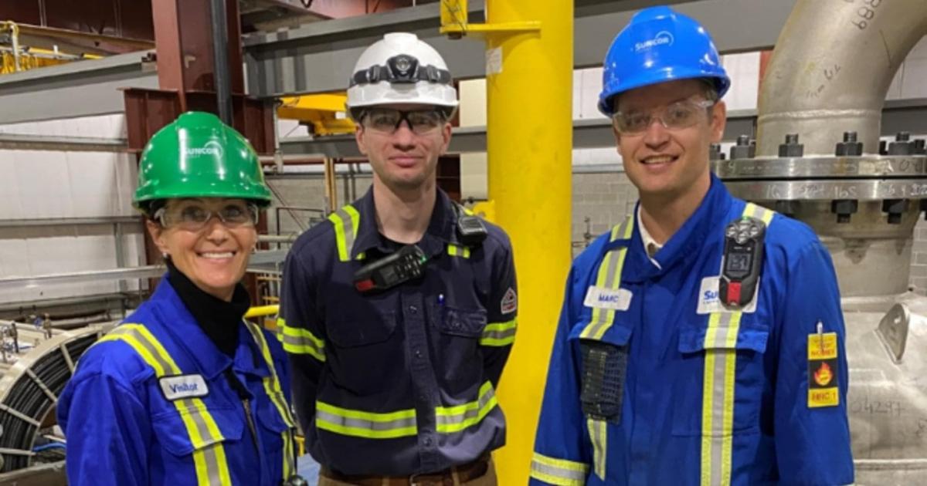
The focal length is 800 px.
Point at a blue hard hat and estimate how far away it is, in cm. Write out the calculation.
Pixel: (659, 55)
Edge pixels: (604, 68), (714, 42)
Span in pixels = sqrt((714 - 604)^2 + (68 - 42)^2) = 113 px
True span: about 18.0 cm
Depth = focal length * true span / span in pixels = 800 * 18.0 / 113 = 127.4 cm
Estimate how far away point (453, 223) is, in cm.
178.0
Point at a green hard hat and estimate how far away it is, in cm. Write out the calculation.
Pixel: (198, 163)
Edge pixels: (139, 163), (259, 165)
Span in pixels = sqrt((259 - 139)^2 + (165 - 163)^2) = 120 px
True span: about 21.6 cm
Depth = focal length * true span / span in pixels = 800 * 21.6 / 120 = 144.0 cm
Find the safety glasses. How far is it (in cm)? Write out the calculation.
Pixel: (205, 214)
Edge pixels: (154, 216), (256, 214)
Span in pixels = sqrt((256 - 154)^2 + (216 - 214)^2) = 102 px
True span: about 18.4 cm
Depth = focal length * true span / span in pixels = 800 * 18.4 / 102 = 144.3 cm
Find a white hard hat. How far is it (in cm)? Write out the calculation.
Pixel: (400, 75)
Edge pixels: (351, 75), (449, 75)
Span in pixels = 449 - 351 = 98 px
True span: about 20.5 cm
Depth = focal length * true span / span in pixels = 800 * 20.5 / 98 = 167.3 cm
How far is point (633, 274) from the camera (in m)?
1.35
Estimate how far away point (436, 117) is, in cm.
169.6
